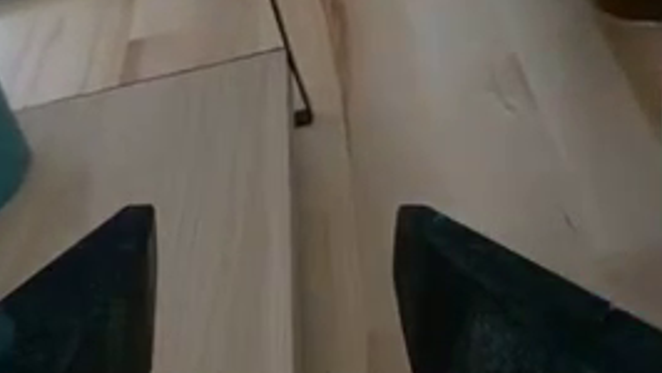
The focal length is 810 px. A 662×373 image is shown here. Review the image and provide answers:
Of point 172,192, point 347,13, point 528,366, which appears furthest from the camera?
point 347,13

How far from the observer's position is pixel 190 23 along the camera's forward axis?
0.524 metres

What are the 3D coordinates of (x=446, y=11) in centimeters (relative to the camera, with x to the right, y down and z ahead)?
(6.5, -10.2, 47.2)

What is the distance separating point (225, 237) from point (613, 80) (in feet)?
0.677

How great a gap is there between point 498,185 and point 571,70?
8.4 centimetres

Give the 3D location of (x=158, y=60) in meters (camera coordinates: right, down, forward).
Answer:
(-0.111, -0.080, 0.500)

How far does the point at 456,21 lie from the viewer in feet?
1.518

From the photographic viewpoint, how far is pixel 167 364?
0.927 feet

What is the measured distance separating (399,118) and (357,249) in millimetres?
88

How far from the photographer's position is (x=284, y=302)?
0.294 meters

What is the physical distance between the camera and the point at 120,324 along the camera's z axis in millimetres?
78

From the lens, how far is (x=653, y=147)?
1.205 feet

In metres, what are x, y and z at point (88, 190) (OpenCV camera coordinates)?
(-0.113, 0.002, 0.364)

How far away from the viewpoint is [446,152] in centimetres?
39.3

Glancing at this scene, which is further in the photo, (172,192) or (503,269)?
(172,192)

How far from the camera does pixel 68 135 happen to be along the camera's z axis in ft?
1.305

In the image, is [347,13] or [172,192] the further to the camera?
[347,13]

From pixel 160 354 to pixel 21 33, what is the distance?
14.60 inches

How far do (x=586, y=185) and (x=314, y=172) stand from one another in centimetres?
12.3

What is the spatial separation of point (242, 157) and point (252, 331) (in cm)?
9.2

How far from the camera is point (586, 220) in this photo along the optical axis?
1.136 feet

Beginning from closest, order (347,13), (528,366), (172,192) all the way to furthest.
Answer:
(528,366) → (172,192) → (347,13)

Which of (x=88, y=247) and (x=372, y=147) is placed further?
(x=372, y=147)
